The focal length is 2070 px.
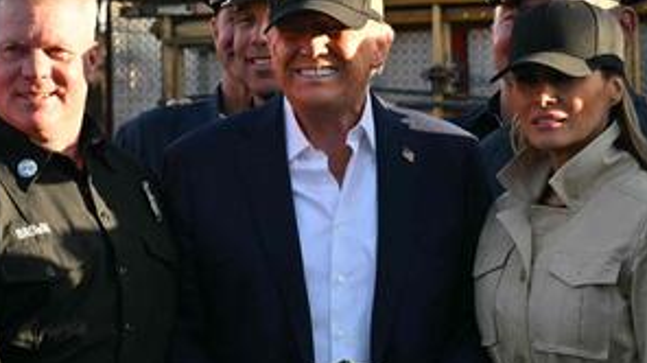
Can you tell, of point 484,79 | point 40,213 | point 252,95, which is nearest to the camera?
point 40,213

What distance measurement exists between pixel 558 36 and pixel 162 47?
12.8ft

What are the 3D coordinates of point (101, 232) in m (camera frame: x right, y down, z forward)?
(-0.49, 0.11, 4.54)

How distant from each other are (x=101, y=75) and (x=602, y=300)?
4296 millimetres

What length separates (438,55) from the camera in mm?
7945

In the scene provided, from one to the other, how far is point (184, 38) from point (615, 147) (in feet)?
12.5

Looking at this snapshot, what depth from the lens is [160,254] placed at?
464cm

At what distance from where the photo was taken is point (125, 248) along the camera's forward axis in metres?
4.56

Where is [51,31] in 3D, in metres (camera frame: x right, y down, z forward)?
(-0.59, -0.32, 4.46)

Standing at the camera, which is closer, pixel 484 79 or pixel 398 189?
pixel 398 189

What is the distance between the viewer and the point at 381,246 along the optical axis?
15.4ft

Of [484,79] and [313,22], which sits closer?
[313,22]

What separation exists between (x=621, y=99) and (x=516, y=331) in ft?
1.97

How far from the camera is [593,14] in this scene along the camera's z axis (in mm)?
4733

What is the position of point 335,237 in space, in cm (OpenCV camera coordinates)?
(3, 13, 472)

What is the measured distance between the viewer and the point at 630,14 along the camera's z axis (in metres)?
5.70

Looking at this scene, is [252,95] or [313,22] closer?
[313,22]

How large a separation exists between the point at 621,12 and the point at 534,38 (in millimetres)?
921

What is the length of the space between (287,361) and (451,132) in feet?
2.33

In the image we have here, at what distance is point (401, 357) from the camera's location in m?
4.64

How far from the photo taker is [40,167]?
4.52 meters

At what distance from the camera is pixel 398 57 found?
809 centimetres

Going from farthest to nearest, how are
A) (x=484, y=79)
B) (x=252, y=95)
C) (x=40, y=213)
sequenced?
(x=484, y=79), (x=252, y=95), (x=40, y=213)
